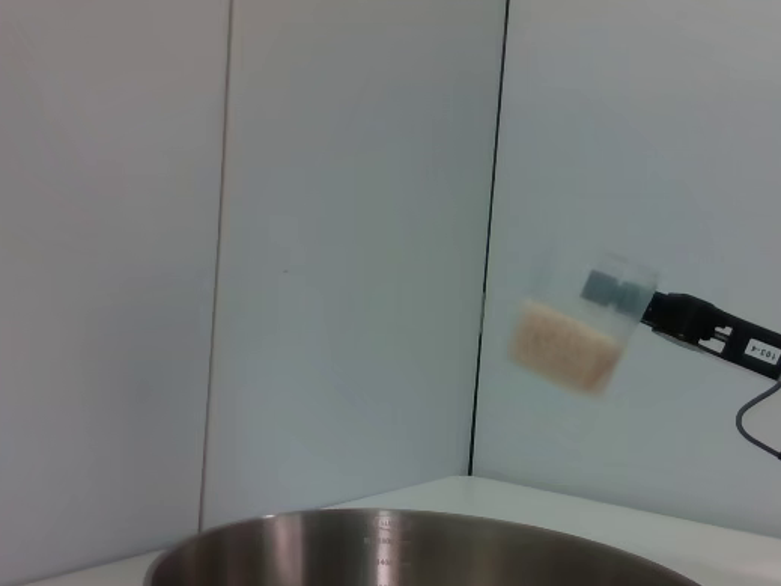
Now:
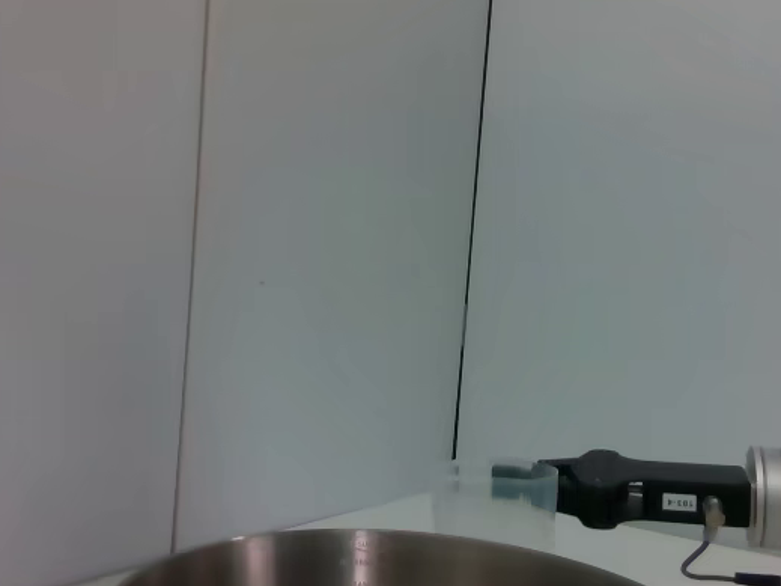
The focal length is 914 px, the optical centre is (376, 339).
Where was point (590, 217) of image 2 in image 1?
[607, 211]
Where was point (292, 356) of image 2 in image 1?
[314, 345]
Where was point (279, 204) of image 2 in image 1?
[302, 197]
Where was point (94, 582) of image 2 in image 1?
[118, 562]
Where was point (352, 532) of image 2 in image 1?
[376, 512]
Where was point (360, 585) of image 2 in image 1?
[383, 562]
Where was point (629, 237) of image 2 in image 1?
[646, 230]
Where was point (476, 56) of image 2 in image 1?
[496, 51]
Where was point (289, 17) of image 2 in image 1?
[314, 14]
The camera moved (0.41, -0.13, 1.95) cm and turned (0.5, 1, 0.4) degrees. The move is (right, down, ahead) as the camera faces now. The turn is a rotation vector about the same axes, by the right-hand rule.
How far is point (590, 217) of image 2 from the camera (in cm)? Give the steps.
In image 1: (607, 211)
Lens distortion: small
With the camera's turn undone = (607, 211) rotated by (-0.5, -1, -0.4) degrees = (589, 218)
Disparity in x = 589 − 590 = -1 px, too small to triangulate
Depth ≈ 91.3 cm
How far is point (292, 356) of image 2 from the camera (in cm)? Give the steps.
In image 1: (314, 345)
Lens distortion: small
With the camera's turn undone = (314, 345) rotated by (-0.5, -1, -0.4) degrees = (298, 353)
Disparity in x = 298 − 292 = 6 px, too small to triangulate
Depth ≈ 76.2 cm
